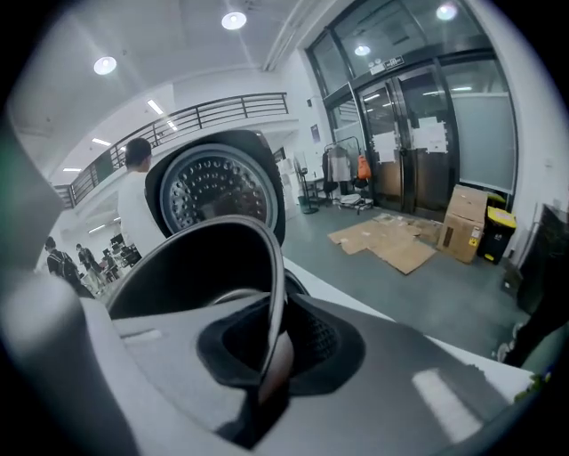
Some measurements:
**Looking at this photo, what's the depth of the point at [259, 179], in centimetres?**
22.0

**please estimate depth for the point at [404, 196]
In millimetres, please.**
2006

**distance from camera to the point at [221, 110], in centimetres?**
277.7

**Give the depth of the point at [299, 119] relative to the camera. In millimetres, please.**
3304

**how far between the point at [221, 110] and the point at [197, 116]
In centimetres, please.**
67.1

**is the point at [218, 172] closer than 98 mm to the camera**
No

